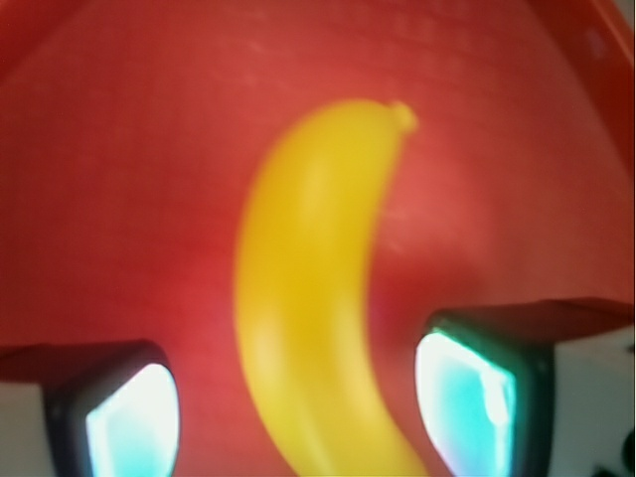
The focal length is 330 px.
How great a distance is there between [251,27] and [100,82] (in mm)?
44

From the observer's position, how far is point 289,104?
0.09 metres

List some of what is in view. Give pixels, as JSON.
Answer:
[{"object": "yellow banana", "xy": [308, 298]}]

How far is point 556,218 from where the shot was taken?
0.09m

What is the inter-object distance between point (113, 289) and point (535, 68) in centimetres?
13.3

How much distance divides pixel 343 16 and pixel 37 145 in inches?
3.56

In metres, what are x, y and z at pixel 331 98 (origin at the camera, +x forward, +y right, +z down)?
(0.086, 0.008, -0.038)

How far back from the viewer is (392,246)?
0.09m

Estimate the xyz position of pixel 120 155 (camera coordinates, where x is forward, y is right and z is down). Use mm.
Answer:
(85, -48, -23)

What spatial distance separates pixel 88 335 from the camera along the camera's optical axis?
8.6 cm

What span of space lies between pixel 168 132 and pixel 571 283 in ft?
0.40

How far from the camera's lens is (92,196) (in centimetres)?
8.5

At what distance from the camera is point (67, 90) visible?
8.4 centimetres

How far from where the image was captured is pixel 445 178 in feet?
0.29

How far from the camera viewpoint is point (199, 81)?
3.35 inches
